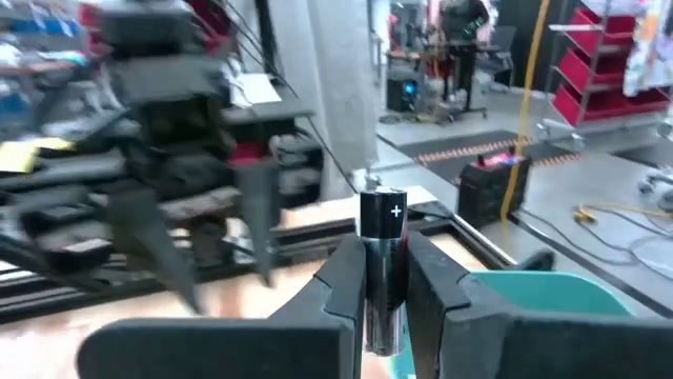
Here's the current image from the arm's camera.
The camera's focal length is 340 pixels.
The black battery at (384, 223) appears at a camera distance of 0.1 m.
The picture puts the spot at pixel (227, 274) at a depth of 0.5 m.
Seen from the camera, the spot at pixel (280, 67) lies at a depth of 1.2 m.
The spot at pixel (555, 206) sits 2.4 m from the camera.
